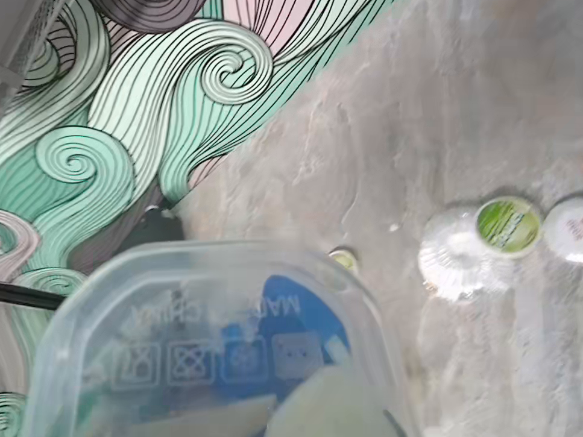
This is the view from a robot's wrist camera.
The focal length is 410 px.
Measured from the camera, the farther of point (170, 157) and point (92, 15) is point (170, 157).
Point (525, 390) sits 34.4 centimetres from the camera.
From the viewpoint of this photo, point (230, 184) is 63.3 centimetres away.
Of point (93, 434) and point (385, 173), the more remote from the camera is point (385, 173).
The direct distance between point (525, 390) and point (385, 173) works out to 22.1 centimetres.
The distance separating point (170, 157) and point (230, 184) is roughly 12.0 centimetres.
The photo places point (434, 367) at a depth of 38.2 centimetres.
The distance from point (93, 434) to point (92, 15) is 50.8 centimetres.
